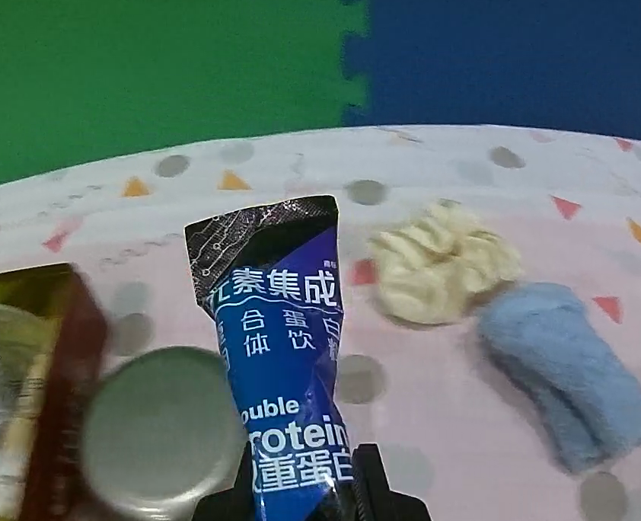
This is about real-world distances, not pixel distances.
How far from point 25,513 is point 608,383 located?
28.9 cm

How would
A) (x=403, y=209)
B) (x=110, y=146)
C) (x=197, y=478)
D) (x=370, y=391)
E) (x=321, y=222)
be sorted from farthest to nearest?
(x=110, y=146) > (x=403, y=209) > (x=370, y=391) > (x=197, y=478) > (x=321, y=222)

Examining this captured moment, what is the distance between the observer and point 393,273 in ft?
0.915

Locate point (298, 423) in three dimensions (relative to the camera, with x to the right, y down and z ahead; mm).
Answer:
(-5, 34, 93)

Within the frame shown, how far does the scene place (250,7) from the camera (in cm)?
35.9

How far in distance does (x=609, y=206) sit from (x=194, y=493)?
0.389 meters

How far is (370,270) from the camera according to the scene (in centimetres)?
30.6

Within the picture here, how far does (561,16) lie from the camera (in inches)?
14.35

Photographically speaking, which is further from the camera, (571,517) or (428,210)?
(428,210)

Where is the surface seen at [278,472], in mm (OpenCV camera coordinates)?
(-9, 42, 87)

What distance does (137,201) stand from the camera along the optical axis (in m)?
0.368

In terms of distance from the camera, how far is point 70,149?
1.353 feet

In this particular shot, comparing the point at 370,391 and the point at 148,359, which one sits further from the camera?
the point at 370,391

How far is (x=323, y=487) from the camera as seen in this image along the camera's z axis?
8.6 centimetres

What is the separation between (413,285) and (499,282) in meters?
0.052

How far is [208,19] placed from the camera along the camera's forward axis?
0.359m

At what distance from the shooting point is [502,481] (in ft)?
0.665

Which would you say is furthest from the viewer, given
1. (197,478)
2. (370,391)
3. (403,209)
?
(403,209)

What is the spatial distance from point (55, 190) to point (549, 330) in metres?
0.422

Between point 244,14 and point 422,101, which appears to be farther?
point 422,101

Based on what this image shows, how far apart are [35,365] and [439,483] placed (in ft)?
0.708

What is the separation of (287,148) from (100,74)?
0.615ft

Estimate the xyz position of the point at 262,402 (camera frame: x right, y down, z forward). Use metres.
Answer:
(-0.013, 0.030, 0.097)
